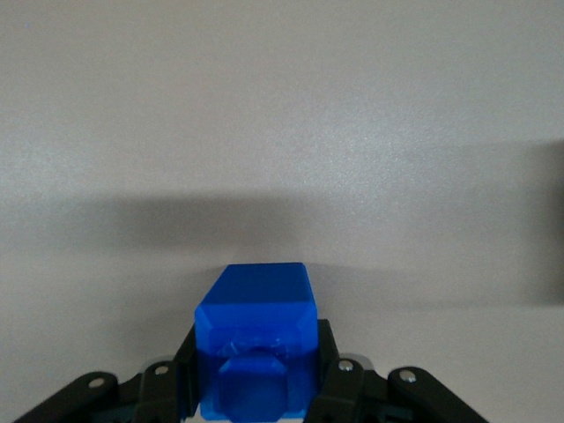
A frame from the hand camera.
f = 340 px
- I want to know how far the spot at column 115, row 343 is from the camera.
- Estimated at 19.3 centimeters.
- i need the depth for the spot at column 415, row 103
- Estimated at 18.9 centimeters.
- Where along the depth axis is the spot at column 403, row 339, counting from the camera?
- 19.8 centimeters.
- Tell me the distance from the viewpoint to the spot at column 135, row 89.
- Estimated at 18.5 centimeters.
